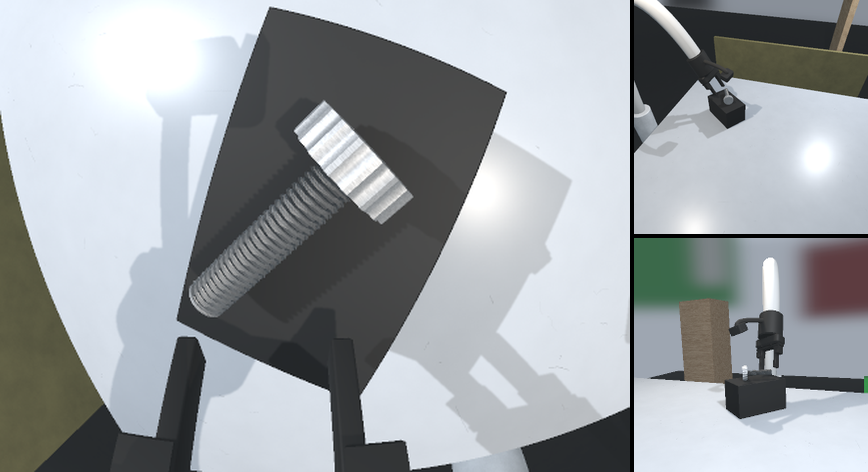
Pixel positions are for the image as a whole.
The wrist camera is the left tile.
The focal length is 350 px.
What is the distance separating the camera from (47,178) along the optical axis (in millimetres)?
246

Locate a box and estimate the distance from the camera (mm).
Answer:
(352,251), 128 mm

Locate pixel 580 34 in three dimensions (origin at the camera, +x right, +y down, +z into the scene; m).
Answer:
(0.173, -0.128, 0.153)

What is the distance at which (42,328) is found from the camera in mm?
423

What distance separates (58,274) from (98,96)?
0.573 feet

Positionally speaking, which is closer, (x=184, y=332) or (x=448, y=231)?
(x=448, y=231)

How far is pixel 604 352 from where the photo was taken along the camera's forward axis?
200 mm

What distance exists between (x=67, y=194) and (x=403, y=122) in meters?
0.275

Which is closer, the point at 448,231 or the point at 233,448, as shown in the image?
the point at 448,231

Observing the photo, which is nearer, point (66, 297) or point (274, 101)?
point (274, 101)

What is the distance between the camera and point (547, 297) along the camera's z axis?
200 mm

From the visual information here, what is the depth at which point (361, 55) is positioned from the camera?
0.360 ft

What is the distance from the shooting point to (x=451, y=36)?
17.2cm

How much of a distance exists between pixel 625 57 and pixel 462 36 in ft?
0.411

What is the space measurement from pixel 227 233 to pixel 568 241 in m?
0.208

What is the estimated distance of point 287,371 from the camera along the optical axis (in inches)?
5.78

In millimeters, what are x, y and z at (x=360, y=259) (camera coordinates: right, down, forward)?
(17, 8, 128)

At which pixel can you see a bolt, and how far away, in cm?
(303, 209), 10.0 cm

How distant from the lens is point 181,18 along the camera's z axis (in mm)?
194
